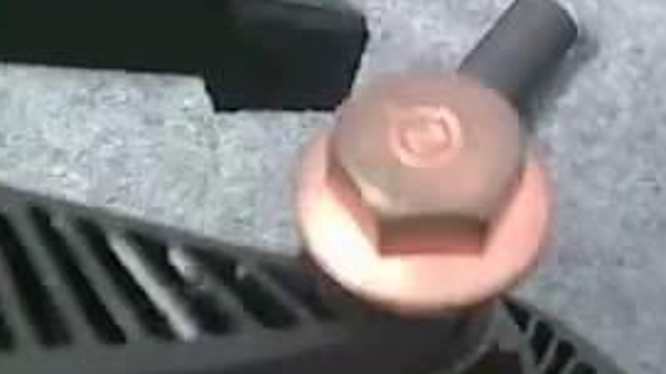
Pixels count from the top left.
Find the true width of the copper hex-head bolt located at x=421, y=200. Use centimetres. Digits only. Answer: 1.9
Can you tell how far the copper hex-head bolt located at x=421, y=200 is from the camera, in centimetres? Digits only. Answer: 7.9
